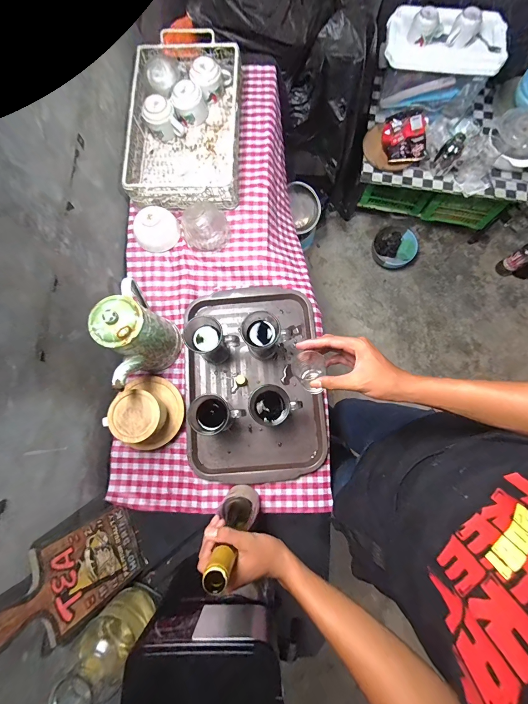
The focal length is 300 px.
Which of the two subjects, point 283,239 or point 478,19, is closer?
point 283,239

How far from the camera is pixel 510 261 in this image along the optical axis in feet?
4.736

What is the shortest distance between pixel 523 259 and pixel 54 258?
181.5cm

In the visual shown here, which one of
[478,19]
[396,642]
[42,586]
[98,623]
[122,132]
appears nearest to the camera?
[396,642]

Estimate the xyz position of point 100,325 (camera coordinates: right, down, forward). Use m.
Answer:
(-0.287, -0.047, 0.534)

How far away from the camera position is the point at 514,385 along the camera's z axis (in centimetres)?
34.8

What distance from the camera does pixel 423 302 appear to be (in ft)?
4.971

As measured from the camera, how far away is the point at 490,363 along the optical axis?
1454 mm

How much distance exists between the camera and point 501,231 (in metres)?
1.569

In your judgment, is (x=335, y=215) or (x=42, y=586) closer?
(x=42, y=586)

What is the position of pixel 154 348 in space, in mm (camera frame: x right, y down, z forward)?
(-222, -7, 616)

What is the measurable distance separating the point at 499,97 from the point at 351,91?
0.785m

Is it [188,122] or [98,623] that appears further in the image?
[188,122]

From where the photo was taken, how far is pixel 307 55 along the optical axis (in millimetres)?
908

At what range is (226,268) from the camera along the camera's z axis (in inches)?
29.74

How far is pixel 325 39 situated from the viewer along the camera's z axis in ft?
2.899

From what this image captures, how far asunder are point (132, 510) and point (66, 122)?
0.778 meters

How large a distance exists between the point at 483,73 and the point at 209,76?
97.3cm

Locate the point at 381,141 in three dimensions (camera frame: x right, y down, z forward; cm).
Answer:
(44.9, -81.1, 116.9)

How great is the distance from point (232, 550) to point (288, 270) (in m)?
0.597

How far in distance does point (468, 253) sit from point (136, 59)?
5.320ft

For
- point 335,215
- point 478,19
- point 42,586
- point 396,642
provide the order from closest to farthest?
point 396,642 → point 42,586 → point 478,19 → point 335,215

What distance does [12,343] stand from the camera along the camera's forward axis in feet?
1.467
